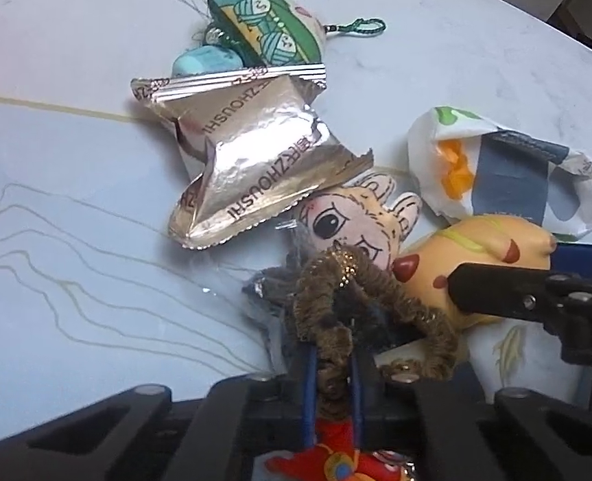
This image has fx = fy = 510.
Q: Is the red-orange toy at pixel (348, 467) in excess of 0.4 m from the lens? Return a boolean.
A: False
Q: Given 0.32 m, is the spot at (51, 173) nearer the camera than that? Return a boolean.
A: True
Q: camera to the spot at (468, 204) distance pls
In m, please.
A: 0.246 m.
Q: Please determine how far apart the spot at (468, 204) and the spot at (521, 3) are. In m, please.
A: 1.193 m.
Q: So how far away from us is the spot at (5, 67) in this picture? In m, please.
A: 0.227 m.
